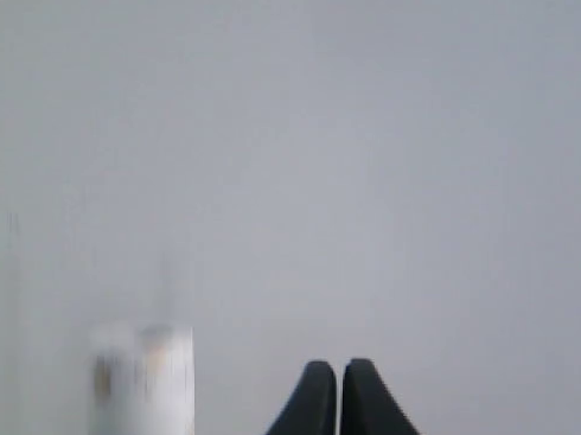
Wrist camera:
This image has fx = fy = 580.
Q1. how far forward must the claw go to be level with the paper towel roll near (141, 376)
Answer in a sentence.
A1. The approach-axis offset between the TCP and the paper towel roll near (141, 376) is 275 mm.

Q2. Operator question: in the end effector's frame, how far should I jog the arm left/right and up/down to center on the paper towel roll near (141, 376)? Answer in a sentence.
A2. To center the paper towel roll near (141, 376) on the tool axis, the gripper moves 147 mm to the left and 171 mm down.

